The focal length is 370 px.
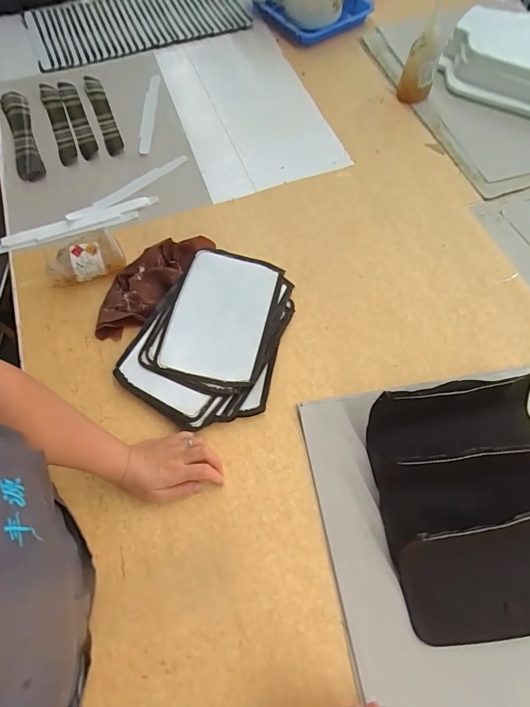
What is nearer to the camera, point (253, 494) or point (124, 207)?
point (253, 494)

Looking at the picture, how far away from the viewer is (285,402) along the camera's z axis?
1.723 feet

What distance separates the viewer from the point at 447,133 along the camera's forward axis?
0.711 metres

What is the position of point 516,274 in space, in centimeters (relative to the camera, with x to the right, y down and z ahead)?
(39.5, -12.3, 58.8)

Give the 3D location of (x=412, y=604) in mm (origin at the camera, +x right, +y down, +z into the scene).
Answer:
(169, 289, 418)

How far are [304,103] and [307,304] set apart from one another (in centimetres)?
57.1

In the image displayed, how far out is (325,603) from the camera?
423 mm

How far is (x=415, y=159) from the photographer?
685 millimetres

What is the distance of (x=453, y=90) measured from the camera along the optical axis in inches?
29.36

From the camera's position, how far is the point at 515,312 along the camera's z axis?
56.2 cm

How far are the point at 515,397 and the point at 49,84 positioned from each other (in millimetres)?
1067

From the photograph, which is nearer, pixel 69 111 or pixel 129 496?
pixel 129 496

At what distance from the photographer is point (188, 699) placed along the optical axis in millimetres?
384

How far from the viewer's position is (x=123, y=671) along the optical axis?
0.392 m

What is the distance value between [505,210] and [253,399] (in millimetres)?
543

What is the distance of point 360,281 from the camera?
59.7cm

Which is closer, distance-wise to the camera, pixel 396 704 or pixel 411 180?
pixel 396 704

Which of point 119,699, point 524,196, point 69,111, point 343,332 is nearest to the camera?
point 119,699

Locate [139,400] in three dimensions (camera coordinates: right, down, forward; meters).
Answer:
(-0.182, 0.069, 0.522)

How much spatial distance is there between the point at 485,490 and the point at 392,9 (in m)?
0.986

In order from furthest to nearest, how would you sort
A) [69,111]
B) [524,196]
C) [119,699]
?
[69,111] → [524,196] → [119,699]

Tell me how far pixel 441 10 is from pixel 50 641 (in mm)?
1014

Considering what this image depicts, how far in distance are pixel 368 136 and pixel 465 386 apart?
52.0 centimetres
